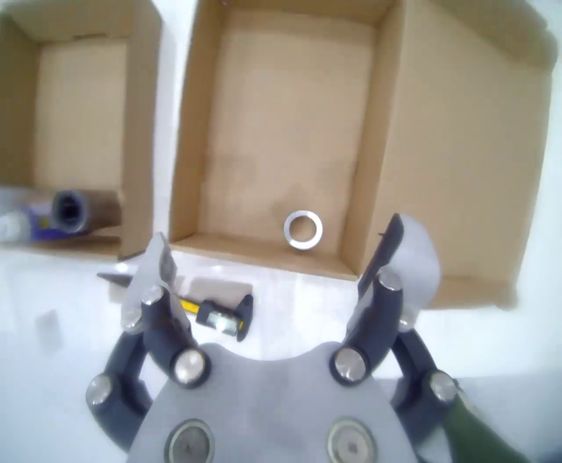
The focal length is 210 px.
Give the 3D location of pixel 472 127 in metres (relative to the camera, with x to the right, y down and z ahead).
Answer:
(0.230, -0.114, 0.228)

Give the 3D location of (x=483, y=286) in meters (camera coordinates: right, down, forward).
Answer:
(0.252, 0.074, 0.238)

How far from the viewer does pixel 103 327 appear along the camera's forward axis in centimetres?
32.0

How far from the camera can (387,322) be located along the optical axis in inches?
2.67

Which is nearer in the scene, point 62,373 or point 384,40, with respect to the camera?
point 384,40

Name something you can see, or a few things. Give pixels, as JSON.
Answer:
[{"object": "ring", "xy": [303, 230]}]

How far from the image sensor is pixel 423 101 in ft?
0.681

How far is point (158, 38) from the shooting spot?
262mm

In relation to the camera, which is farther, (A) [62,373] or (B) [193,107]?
(A) [62,373]

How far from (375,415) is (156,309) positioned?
7.4 centimetres

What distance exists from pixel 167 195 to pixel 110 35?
235mm

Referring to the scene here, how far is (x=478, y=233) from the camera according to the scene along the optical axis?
9.90 inches

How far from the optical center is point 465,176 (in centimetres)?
23.3

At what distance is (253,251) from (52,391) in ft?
1.581

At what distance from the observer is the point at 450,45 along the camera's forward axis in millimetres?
209

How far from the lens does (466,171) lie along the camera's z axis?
23.2cm

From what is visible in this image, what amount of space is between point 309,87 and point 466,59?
18.3 cm

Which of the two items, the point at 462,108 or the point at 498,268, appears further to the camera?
the point at 498,268
